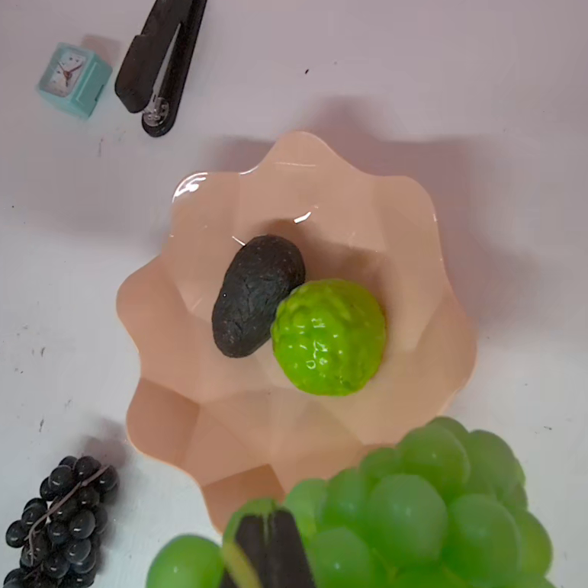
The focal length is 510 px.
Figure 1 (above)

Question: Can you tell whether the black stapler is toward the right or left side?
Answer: Left

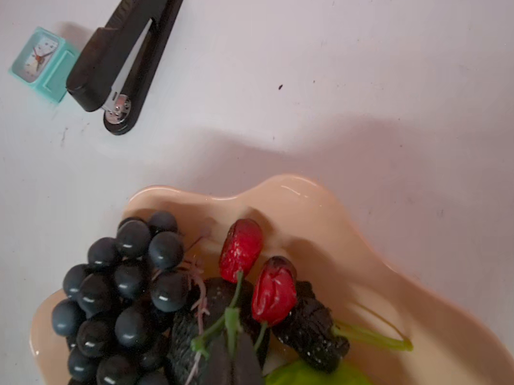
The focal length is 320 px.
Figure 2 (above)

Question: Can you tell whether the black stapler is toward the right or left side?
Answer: Left

